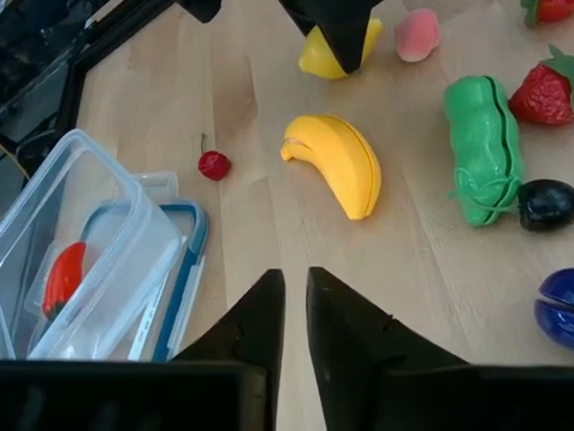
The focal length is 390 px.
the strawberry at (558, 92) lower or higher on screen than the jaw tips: Higher.
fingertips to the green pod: Right: 10.5 centimeters / up: 3.3 centimeters / forward: 11.0 centimeters.
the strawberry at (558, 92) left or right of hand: Right.
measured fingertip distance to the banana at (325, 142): 15.7 centimeters.
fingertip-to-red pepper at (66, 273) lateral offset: Left: 18.6 centimeters.
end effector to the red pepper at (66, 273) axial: 21.5 centimeters.
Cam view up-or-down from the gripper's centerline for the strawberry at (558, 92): Up.
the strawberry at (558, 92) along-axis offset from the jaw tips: 10.2 centimeters.
